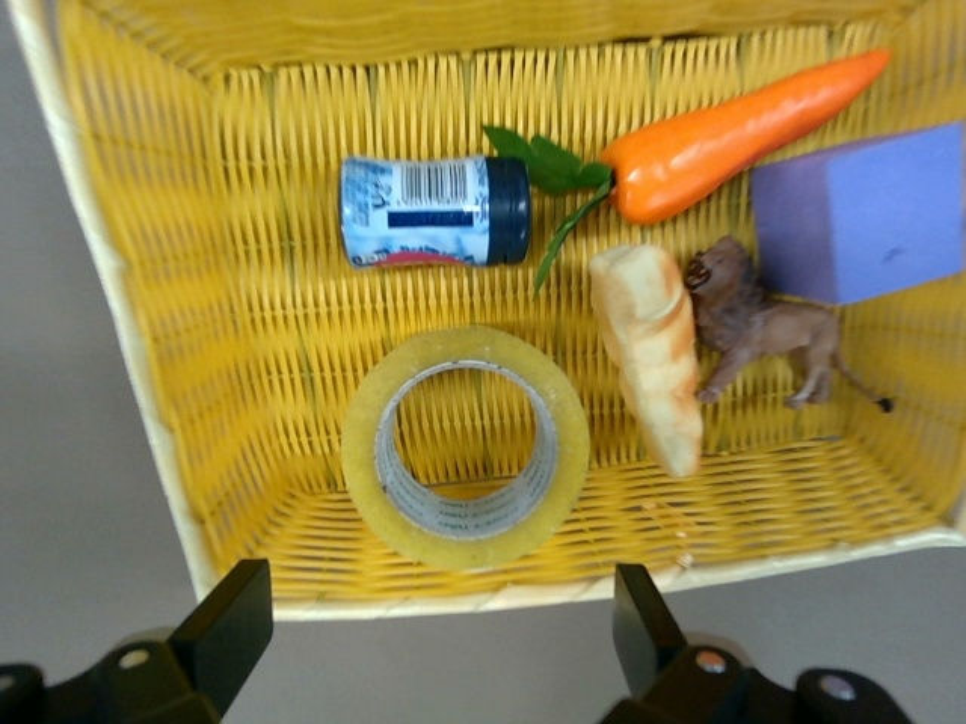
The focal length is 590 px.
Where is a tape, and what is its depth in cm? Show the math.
Pixel: (441, 531)
Opposite edges: (378, 535), (551, 362)
Size in pixels = sqrt((551 - 378)^2 + (535 - 362)^2) = 245 px
True size ≈ 11.0 cm
Distance = focal length * true size / size in pixels = 590 * 11.0 / 245 = 26.5 cm
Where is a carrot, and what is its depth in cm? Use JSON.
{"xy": [658, 169], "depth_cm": 25.5}
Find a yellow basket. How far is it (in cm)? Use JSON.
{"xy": [206, 119], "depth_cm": 25.7}
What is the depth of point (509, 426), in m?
0.321
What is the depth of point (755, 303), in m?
0.279
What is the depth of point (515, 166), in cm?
24.5
